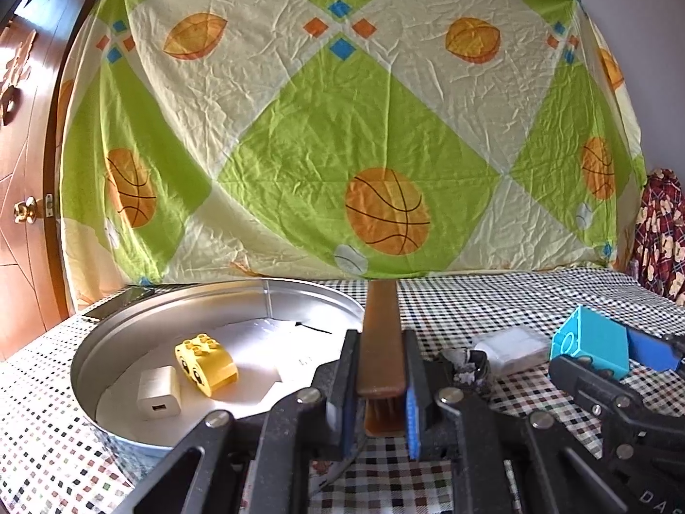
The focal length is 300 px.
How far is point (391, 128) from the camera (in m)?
0.482
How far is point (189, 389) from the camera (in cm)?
20.6
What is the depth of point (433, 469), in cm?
15.7
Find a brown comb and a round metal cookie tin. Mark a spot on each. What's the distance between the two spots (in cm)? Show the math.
Brown comb: at (382, 334), depth ≈ 11.6 cm
Round metal cookie tin: at (144, 315), depth ≈ 24.9 cm
Offset in the image plane ≈ 26.2 cm
Depth offset = 24.9 - 11.6 = 13.3 cm
Straight-line distance = √(offset in the image plane² + depth offset²) = √(26.2² + 13.3²) = 29.4 cm
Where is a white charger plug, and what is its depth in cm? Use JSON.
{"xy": [157, 392], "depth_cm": 16.7}
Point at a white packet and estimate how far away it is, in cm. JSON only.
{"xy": [514, 345], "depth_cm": 27.7}
